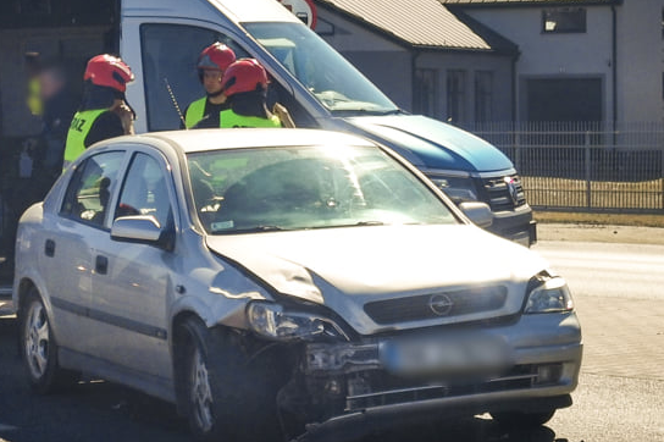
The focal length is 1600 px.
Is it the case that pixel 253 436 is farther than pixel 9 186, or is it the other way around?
pixel 9 186

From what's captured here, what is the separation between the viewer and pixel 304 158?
8852 mm

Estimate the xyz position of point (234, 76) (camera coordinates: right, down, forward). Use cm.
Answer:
(-69, -103, 1132)

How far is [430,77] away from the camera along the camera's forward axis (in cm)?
4853

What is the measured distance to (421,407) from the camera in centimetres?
722

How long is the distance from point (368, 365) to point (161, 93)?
6.22m

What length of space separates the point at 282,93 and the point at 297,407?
5729 mm

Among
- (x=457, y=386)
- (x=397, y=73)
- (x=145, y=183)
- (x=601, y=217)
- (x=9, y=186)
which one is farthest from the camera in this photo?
(x=397, y=73)

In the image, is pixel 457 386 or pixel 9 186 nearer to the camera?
pixel 457 386

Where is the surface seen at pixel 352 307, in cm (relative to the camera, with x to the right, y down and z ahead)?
(9, 39, 721)

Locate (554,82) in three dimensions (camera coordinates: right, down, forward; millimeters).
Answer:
(7379, -4589, 52920)

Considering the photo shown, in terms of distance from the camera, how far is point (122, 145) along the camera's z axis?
9.49 meters

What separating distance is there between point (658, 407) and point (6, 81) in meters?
9.16

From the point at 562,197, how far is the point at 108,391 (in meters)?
18.8

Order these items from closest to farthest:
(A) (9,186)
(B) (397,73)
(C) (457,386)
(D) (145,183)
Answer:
1. (C) (457,386)
2. (D) (145,183)
3. (A) (9,186)
4. (B) (397,73)

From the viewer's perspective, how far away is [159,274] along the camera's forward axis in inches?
321

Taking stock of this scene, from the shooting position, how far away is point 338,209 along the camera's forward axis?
27.9 feet

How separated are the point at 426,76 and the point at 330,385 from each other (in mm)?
41583

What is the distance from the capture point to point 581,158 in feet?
92.9

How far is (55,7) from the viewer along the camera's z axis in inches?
551

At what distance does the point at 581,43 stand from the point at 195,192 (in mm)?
45115

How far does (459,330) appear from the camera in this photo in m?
7.34
